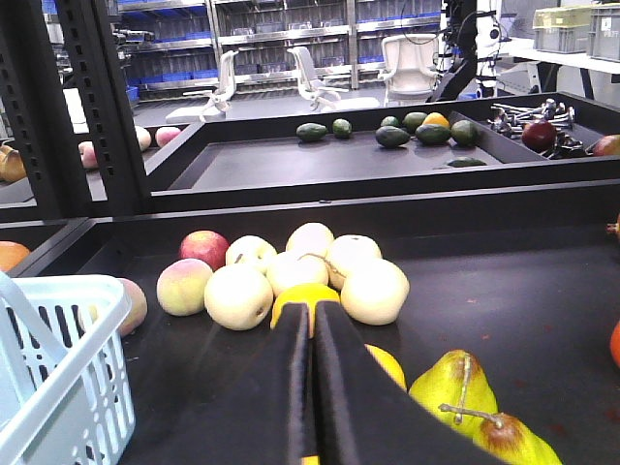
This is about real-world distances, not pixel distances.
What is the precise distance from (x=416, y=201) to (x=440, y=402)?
0.447 metres

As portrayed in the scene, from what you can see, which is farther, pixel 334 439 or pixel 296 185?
pixel 296 185

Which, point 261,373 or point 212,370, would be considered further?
point 212,370

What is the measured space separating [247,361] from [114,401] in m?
0.159

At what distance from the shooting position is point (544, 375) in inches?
19.41

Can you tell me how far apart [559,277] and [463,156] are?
0.613 meters

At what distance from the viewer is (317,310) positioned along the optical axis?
0.373ft

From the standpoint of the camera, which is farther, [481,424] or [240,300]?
[240,300]

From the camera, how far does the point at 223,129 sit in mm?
1592

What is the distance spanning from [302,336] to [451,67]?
258.4 cm

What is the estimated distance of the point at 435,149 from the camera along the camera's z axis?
1.302 m

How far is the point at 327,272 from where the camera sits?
657 millimetres

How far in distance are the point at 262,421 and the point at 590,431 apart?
0.468 m

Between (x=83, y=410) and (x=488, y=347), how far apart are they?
41.1 cm

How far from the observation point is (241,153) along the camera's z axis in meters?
1.441

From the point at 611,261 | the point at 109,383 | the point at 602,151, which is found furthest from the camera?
the point at 602,151

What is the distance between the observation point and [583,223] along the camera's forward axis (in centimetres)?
79.8

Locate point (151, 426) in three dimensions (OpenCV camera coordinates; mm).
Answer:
(-155, 207, 483)

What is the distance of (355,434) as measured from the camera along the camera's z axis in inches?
2.56

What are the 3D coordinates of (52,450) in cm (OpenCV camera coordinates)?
(-17.4, 15.9, 33.2)

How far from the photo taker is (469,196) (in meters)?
0.791

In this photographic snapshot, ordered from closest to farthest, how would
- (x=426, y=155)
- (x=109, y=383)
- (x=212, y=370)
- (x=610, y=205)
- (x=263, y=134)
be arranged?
1. (x=109, y=383)
2. (x=212, y=370)
3. (x=610, y=205)
4. (x=426, y=155)
5. (x=263, y=134)

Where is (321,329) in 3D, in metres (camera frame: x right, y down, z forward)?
(0.003, 0.023, 0.101)
